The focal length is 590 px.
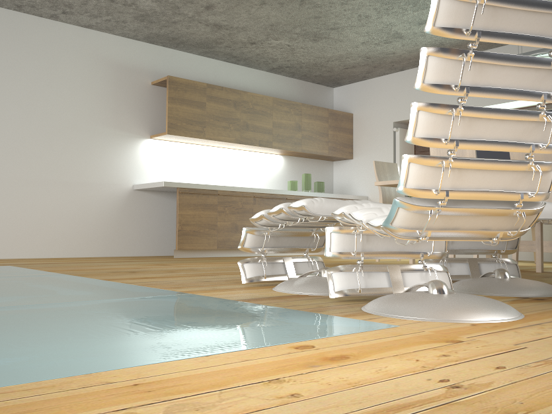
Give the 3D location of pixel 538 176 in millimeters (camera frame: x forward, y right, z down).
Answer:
(1931, 848, -98)

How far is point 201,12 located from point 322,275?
381cm

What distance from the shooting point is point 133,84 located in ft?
21.5

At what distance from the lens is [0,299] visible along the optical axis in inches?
89.8

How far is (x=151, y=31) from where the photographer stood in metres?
6.30

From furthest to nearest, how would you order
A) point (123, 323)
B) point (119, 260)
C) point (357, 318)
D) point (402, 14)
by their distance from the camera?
1. point (402, 14)
2. point (119, 260)
3. point (357, 318)
4. point (123, 323)

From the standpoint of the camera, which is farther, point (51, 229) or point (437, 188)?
point (51, 229)

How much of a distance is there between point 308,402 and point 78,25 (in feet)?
19.7

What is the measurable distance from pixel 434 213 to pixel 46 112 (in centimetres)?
501

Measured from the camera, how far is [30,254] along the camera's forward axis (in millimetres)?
5740

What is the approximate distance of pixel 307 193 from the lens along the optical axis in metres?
7.42

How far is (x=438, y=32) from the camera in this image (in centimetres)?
169

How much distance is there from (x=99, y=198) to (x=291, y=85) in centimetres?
330

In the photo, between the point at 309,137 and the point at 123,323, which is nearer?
the point at 123,323

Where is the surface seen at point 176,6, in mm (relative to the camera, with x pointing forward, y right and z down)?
(5598, -956, -1935)

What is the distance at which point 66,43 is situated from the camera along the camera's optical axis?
19.8 feet

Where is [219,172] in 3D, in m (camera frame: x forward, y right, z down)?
(7.32, -0.71, -0.44)

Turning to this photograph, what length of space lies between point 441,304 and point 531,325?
0.27 metres

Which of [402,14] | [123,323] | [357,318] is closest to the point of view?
[123,323]

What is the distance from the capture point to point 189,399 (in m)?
0.95

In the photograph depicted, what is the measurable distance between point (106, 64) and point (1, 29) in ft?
3.64

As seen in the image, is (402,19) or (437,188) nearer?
(437,188)

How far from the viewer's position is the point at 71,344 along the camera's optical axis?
4.57ft
